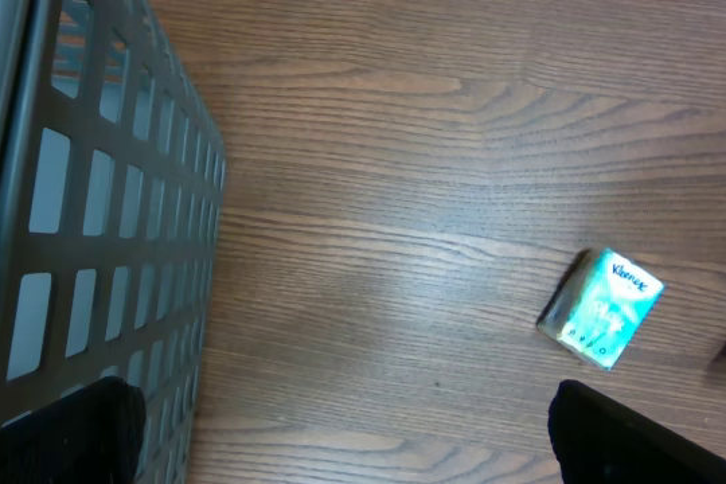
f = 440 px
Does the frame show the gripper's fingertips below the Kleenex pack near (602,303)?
Yes
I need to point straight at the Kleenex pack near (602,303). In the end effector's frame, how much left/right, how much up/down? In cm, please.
Right 18.4 cm / down 10.0 cm
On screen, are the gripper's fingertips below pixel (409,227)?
Yes
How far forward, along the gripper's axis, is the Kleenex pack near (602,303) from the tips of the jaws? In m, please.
0.186 m
